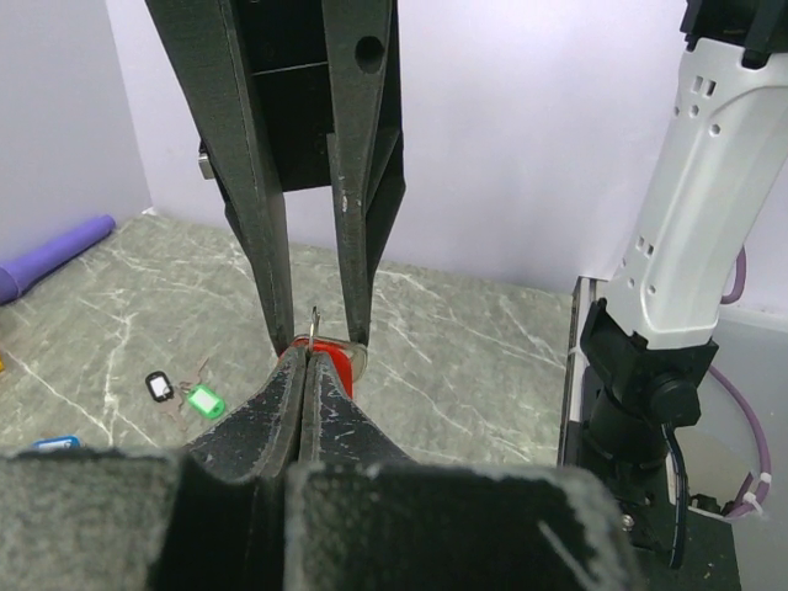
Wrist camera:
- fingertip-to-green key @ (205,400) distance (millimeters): 418
